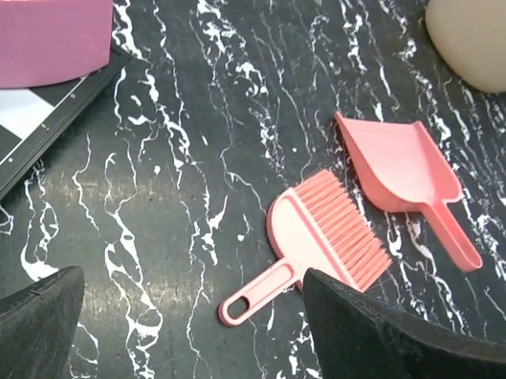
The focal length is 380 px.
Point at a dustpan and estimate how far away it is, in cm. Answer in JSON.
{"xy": [396, 172], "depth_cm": 43.3}
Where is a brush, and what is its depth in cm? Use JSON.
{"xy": [324, 240], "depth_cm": 34.8}
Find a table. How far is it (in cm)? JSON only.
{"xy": [167, 143], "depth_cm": 32.4}
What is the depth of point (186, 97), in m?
0.350
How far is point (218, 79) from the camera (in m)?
0.375
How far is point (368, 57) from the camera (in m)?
0.505
